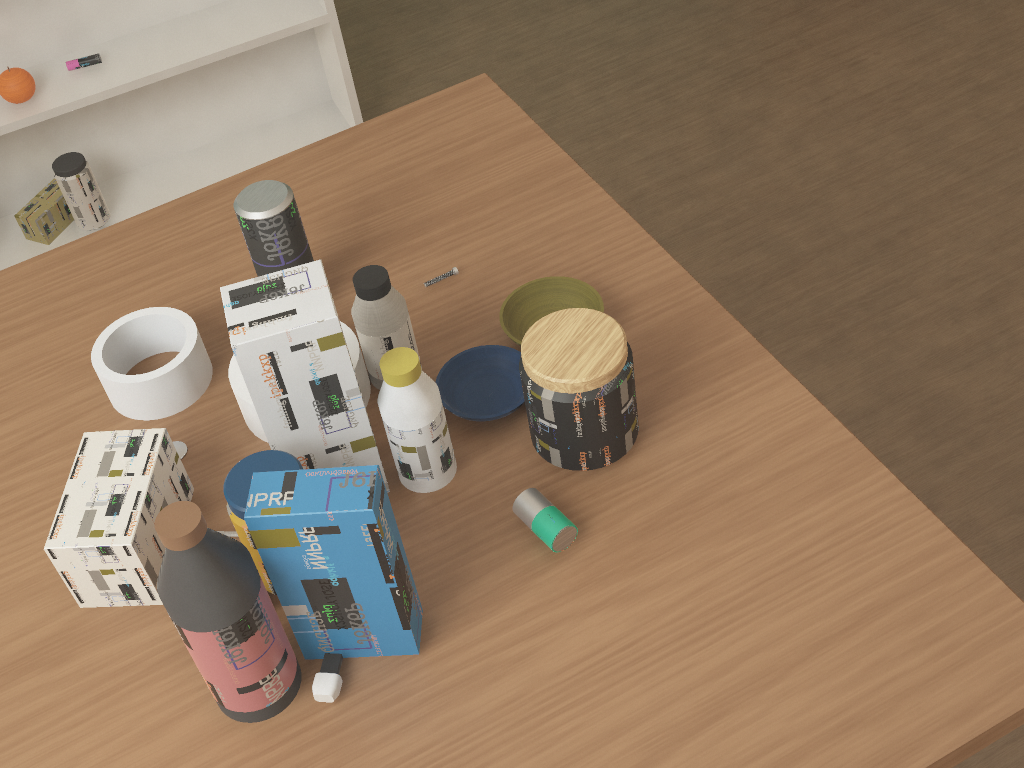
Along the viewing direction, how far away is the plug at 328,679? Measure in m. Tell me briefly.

Somewhere near 0.969 m.

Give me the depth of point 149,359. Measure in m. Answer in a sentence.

I'd say 1.248 m.

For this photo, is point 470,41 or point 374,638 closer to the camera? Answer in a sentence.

Point 374,638 is nearer.

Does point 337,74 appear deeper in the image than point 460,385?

yes

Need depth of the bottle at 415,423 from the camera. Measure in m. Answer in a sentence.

That's 1.036 m.

